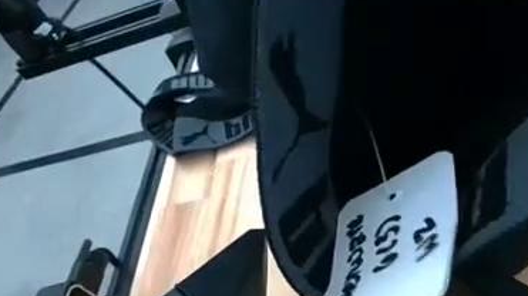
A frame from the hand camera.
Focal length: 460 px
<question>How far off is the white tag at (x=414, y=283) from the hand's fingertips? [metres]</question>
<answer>0.030 m</answer>
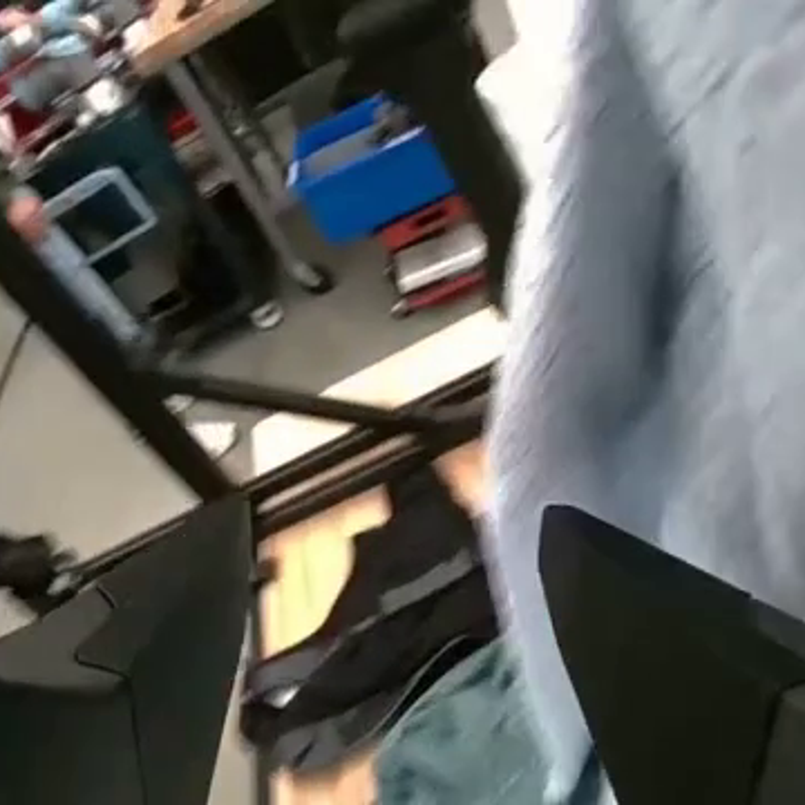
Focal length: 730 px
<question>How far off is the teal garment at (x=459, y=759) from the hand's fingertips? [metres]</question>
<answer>0.400 m</answer>
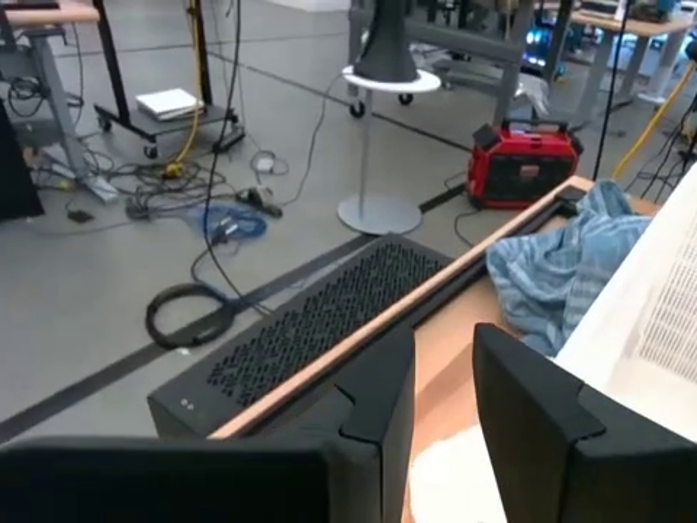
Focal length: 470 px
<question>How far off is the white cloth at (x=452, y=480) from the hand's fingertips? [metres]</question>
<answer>0.294 m</answer>
